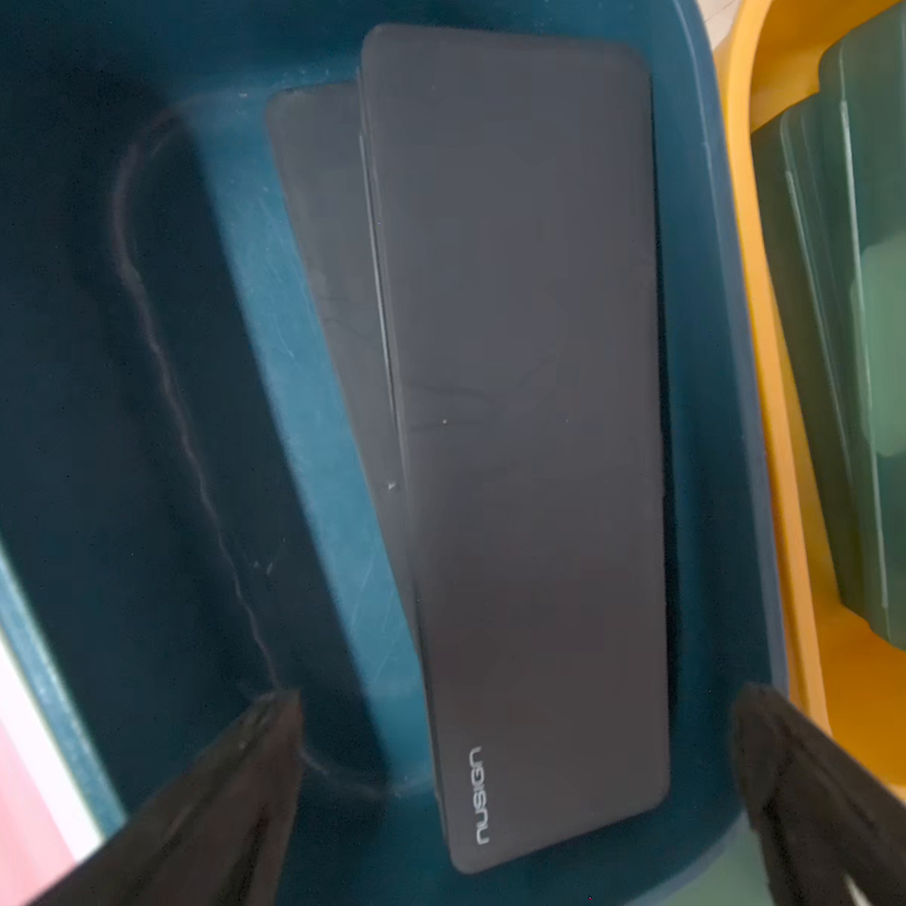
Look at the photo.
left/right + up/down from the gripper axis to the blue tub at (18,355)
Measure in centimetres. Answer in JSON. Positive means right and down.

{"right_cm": -10.5, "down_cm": -5.6}

